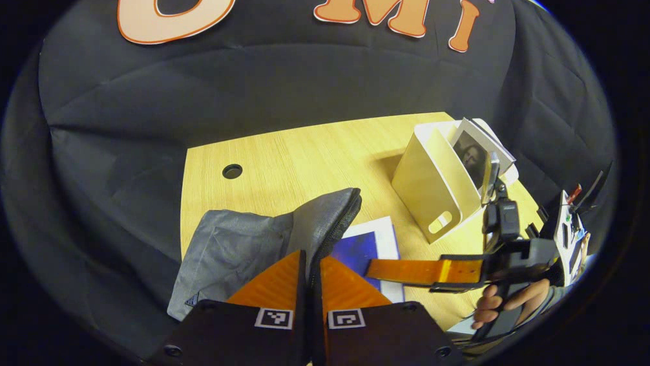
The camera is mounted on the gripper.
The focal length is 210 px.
Q1. Estimate depth: the cream bookshelf at <433, 180>. Give it in m.
A1. 0.393m

Q2. Estimate depth: point <409, 292>. Give it in m.
A2. 0.350m

Q3. Estimate depth: point <265, 108>. Give it in m.
A3. 0.538m

Q4. Estimate depth: point <260, 299>. Give it in m.
A4. 0.082m

Q5. Estimate depth: point <192, 255>. Give it in m.
A5. 0.309m

Q6. Estimate depth: point <248, 290>. Give it in m.
A6. 0.088m

Q7. Now find how far point <409, 292> is from the cream bookshelf at <433, 180>. Give it in m.
A7. 0.270m

